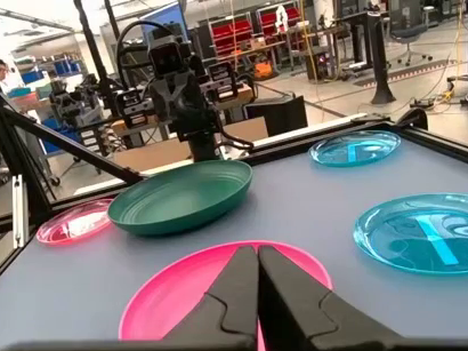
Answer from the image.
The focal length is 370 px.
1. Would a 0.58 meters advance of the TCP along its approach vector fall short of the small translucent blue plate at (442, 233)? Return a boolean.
False
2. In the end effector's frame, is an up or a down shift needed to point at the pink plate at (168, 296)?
Go down.
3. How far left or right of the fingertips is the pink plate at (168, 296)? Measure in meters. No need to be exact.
0.06 meters left, approximately.
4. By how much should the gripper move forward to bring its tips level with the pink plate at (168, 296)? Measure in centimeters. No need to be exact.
25 centimeters in the pointing direction.
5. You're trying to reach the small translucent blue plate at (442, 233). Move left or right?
I'm going with right.
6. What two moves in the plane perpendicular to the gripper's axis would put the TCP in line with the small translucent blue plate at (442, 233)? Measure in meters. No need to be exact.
Shift 0.23 meters right and 0.11 meters down.
